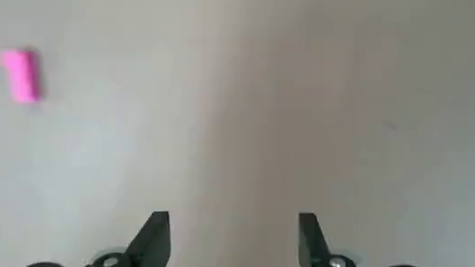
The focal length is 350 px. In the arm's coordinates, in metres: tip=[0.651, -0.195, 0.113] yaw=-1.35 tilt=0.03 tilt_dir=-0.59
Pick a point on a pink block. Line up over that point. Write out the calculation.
Pink block: pixel (20, 63)
Spot straight below the gripper: (243, 162)
Gap right in the image ≈ -0.166 m
Gap up in the image ≈ 0.078 m
Image right, in the arm's axes = (cos(yaw), sin(yaw)) = (cos(-1.35), sin(-1.35)) = (0.219, -0.976)
Image up, in the arm's axes = (-sin(yaw), cos(yaw)) = (0.976, 0.219)
Move = gap right × image right + gap up × image up = -0.166 × (0.219, -0.976) + 0.078 × (0.976, 0.219) = (0.040, 0.179) m
New position = tip + move = (0.651, -0.195) + (0.040, 0.179) = (0.691, -0.016) m
Distance to move = √(0.040² + 0.179²) = 0.183 m
Lined up already (within 0.02 m)? 0.183 ≥ 0.02, so no
